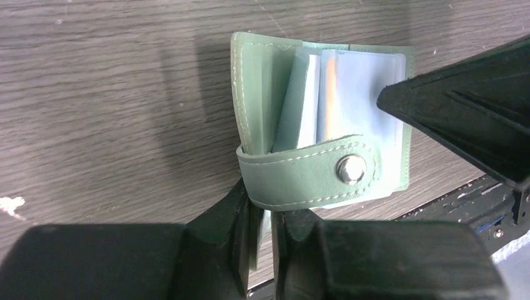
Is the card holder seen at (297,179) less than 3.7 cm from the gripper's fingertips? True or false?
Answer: false
